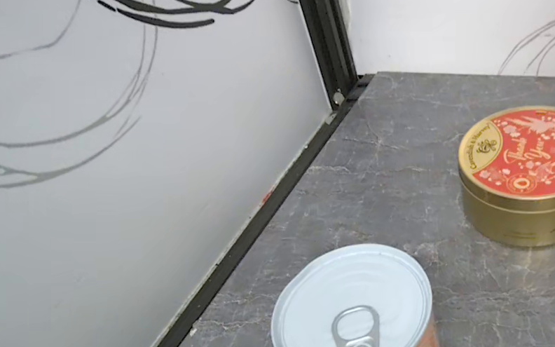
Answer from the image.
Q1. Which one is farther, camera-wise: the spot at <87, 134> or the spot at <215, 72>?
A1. Of the pair the spot at <87, 134> and the spot at <215, 72>, the one farther out is the spot at <215, 72>.

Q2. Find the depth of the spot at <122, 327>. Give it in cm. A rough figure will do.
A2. The range from the camera to the spot at <122, 327> is 37 cm.

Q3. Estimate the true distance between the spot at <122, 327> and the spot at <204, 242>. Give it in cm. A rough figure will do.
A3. A string stretched from the spot at <122, 327> to the spot at <204, 242> would measure 9 cm.

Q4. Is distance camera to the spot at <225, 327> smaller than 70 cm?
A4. Yes

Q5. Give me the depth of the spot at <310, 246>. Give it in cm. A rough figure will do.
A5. The spot at <310, 246> lies at roughly 35 cm from the camera.

